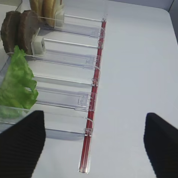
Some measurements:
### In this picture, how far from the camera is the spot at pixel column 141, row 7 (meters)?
0.564 meters

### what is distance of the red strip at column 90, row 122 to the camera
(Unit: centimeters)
31.9 centimeters

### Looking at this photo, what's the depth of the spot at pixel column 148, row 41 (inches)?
18.4 inches

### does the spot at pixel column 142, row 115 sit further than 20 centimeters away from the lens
yes

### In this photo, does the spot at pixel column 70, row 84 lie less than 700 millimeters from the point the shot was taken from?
yes

